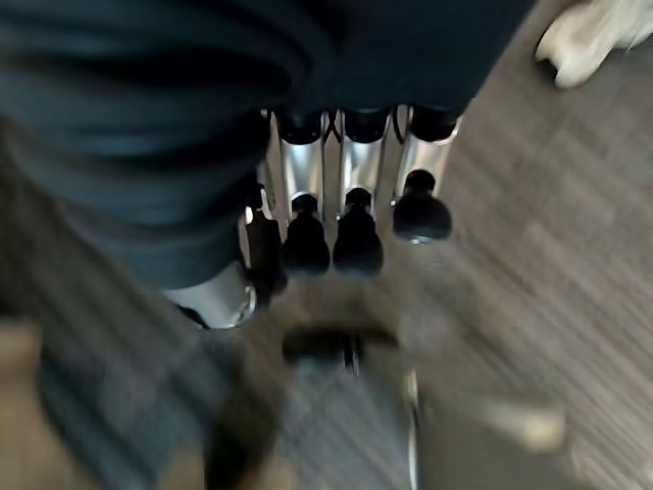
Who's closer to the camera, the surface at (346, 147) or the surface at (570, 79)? Looks like the surface at (346, 147).
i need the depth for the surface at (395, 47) 8 cm.
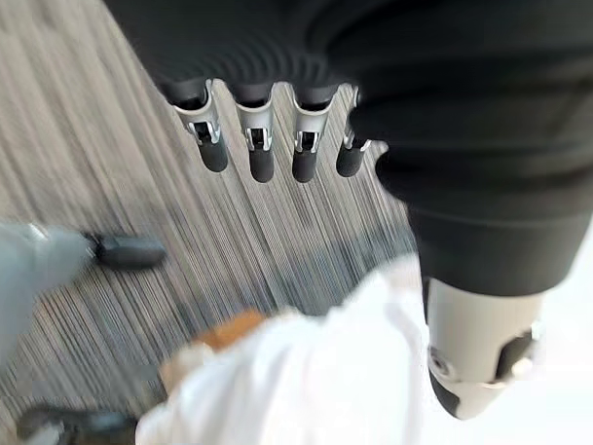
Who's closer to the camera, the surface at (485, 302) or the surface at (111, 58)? Looks like the surface at (485, 302).
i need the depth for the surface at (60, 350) 57 cm.
